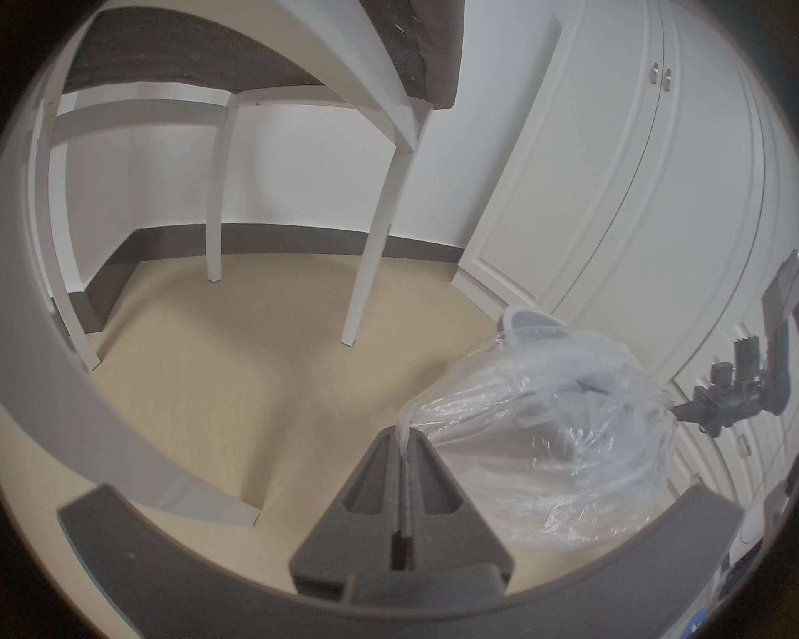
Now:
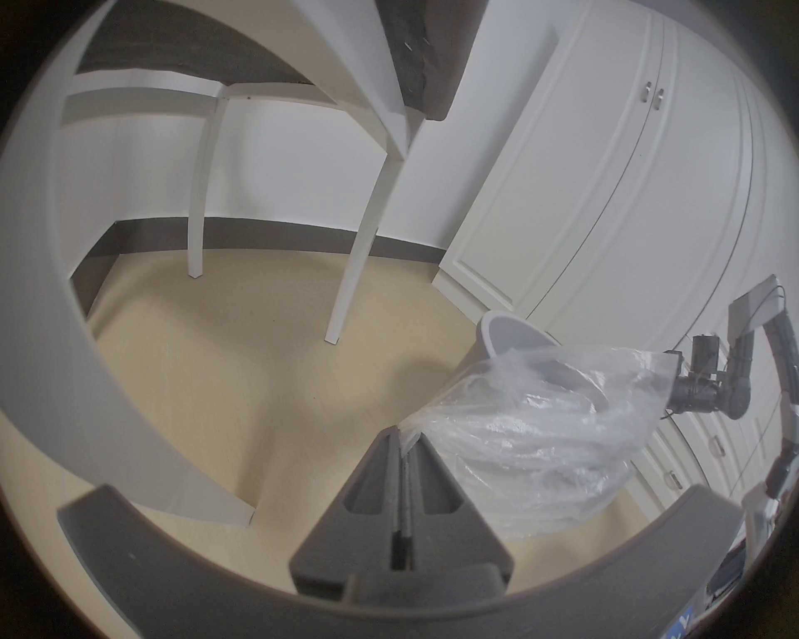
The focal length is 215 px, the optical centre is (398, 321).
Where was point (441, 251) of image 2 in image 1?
[459, 250]
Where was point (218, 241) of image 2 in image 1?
[237, 247]
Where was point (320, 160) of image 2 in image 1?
[332, 163]
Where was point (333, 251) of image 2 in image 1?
[351, 253]
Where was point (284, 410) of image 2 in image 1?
[299, 410]
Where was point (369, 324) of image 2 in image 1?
[387, 324]
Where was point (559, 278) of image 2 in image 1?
[583, 272]
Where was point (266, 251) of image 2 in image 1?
[284, 255]
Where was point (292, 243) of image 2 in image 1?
[310, 247]
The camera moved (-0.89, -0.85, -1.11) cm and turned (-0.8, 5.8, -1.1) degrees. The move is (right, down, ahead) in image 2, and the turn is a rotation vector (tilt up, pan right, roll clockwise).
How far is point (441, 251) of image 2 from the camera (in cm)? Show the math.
Same point in image 1: (459, 250)
Lens distortion: small
With the camera's turn undone = (459, 250) rotated by (0.8, -5.8, 1.1) degrees = (438, 249)
Shift in x = 438 - 441 = -3 px, too small to triangulate
Depth ≈ 115.0 cm
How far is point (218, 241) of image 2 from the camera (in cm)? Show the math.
Same point in image 1: (237, 247)
Lens distortion: too large to triangulate
Depth ≈ 48.0 cm
